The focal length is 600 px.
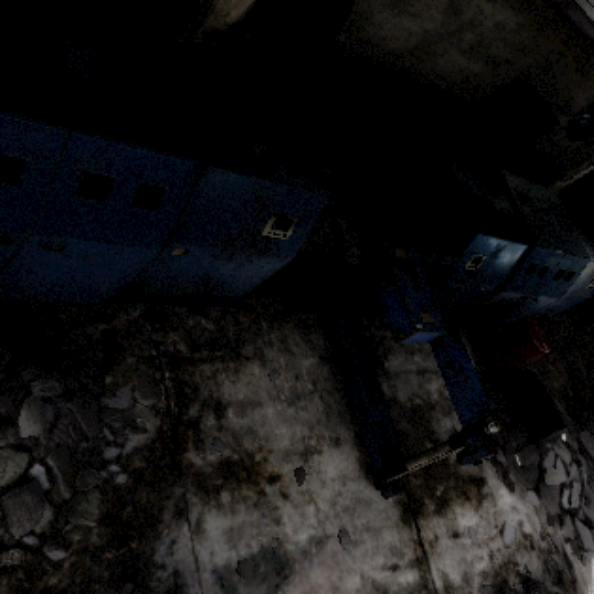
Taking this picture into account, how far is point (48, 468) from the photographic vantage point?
478 cm

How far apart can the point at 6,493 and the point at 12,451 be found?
0.27m

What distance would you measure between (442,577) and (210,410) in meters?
3.45

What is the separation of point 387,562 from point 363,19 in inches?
356

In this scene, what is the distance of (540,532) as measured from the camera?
8.74m

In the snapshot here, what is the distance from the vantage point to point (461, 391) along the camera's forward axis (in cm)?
618

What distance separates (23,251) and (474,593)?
6254 mm

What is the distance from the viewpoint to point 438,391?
8.69 m

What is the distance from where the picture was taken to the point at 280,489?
6.27 meters

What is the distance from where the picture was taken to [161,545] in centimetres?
532

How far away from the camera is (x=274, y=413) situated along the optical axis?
6638 millimetres

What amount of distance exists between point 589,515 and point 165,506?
7590 millimetres

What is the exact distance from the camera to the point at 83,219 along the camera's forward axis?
470 centimetres

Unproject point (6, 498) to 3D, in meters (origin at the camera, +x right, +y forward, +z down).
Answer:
(-1.92, 4.47, 1.33)

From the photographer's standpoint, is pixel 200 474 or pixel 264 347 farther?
pixel 264 347

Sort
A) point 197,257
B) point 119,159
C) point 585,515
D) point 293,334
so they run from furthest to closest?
point 585,515
point 293,334
point 197,257
point 119,159

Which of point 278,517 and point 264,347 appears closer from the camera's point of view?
point 278,517

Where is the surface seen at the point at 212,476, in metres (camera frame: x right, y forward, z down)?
(-0.74, 5.87, 1.62)

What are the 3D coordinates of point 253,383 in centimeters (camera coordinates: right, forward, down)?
(-42, 664, 90)

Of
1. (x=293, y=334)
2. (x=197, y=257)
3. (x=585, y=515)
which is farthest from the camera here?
(x=585, y=515)

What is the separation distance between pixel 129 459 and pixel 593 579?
7499mm

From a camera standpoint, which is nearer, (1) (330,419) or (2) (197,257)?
(2) (197,257)

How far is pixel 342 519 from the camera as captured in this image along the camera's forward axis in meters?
6.59
